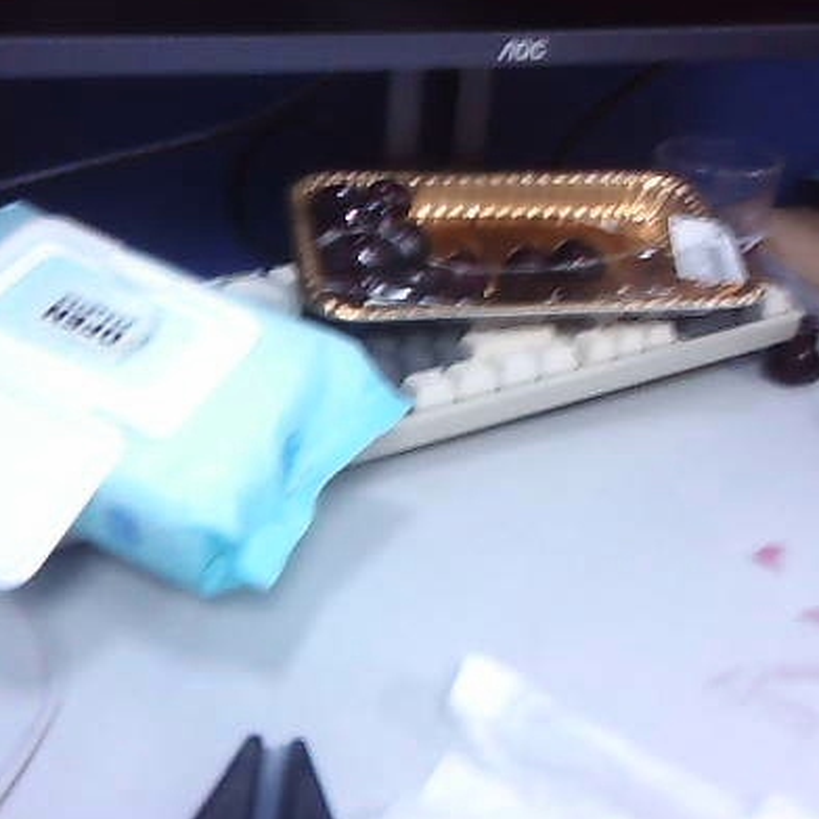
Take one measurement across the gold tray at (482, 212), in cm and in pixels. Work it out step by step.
Physical span: about 20.4 cm
Edges: (294, 246), (671, 246)
Apparent span = 671 - 294 = 377 px
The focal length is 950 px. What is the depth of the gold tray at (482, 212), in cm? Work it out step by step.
Distance = focal length * physical span / apparent span = 950 * 20.4 / 377 = 51.4 cm
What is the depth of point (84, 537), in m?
0.36
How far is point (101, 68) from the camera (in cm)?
40.6
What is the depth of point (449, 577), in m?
0.39
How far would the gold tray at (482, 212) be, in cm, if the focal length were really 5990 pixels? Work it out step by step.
Distance = focal length * physical span / apparent span = 5990 * 20.4 / 377 = 324.1 cm
